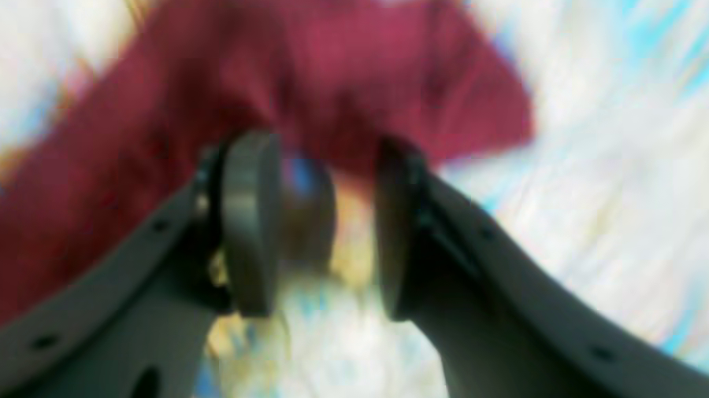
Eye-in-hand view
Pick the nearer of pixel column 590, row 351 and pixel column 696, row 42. Pixel column 590, row 351.
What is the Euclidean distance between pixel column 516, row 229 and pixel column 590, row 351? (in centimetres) 10.4 cm.
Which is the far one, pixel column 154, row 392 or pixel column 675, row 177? Pixel column 675, row 177.
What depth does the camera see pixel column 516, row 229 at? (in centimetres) 15.7 cm.
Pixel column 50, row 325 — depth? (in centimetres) 5.7 cm.
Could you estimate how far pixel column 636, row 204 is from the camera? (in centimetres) 16.0 cm.
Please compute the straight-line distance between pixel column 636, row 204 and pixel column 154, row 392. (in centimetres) 16.3 cm.
